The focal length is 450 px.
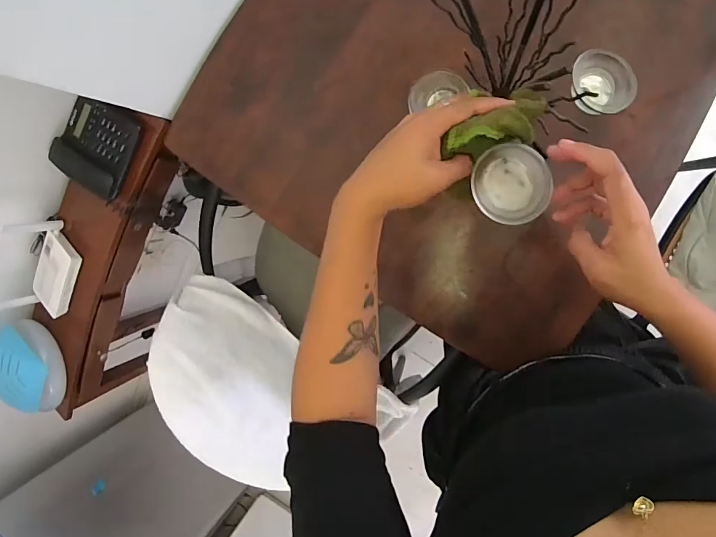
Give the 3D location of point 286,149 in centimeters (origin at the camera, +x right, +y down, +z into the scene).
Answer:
(-11.0, -17.4, 64.4)

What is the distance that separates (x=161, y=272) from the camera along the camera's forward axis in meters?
1.29

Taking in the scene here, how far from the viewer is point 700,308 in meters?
0.27

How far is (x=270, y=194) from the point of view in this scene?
0.66 metres

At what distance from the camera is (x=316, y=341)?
36.6cm

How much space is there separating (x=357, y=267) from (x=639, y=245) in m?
0.21

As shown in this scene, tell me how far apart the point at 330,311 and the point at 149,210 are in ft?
2.03

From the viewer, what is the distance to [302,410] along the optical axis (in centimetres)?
37.1

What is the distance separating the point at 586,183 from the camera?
12.41 inches

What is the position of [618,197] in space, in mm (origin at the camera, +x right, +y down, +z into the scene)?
(177, -48, 266)

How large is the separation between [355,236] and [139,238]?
2.153 feet

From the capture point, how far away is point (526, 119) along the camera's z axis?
30.9 cm

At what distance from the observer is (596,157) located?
26.8cm

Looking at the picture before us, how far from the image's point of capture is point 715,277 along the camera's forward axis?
637 mm

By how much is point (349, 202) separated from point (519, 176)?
0.14m

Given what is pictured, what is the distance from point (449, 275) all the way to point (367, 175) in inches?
12.87

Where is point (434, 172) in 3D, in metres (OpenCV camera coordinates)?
(0.057, -0.072, 0.326)

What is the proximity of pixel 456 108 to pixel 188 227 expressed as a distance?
1.10 metres
